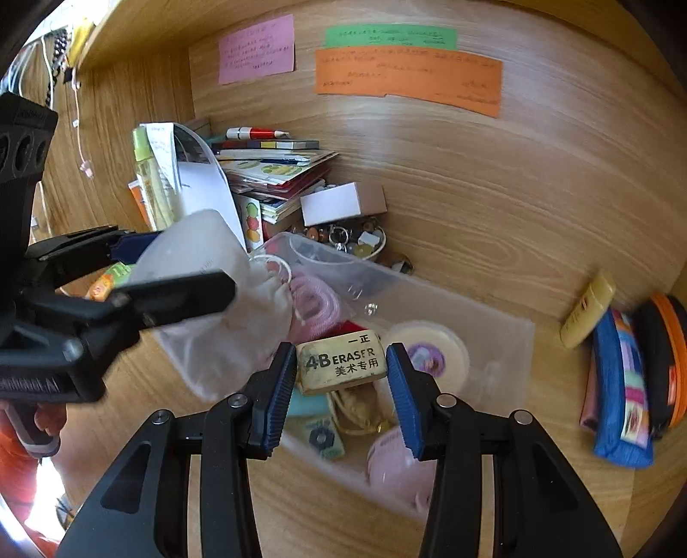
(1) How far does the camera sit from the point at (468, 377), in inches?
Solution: It's roughly 6.0 inches from the lens.
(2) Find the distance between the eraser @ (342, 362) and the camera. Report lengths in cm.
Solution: Looks like 11.6 centimeters.
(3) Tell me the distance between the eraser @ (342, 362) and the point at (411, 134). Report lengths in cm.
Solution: Roughly 24.7 centimeters.
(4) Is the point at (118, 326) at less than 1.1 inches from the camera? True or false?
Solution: false
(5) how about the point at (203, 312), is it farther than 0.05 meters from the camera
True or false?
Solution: true
